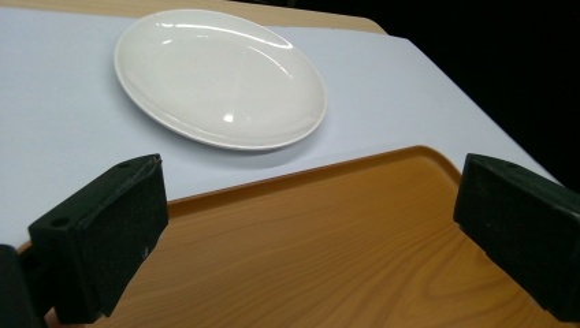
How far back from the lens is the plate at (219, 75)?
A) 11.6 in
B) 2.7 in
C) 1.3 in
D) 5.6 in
A)
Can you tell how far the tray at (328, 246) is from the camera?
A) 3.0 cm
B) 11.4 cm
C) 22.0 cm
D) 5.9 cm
C)
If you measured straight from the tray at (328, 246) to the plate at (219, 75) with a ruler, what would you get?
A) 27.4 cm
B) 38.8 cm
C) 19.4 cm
C)
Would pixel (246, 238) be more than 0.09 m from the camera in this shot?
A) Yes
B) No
A)
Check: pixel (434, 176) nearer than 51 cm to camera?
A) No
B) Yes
B)
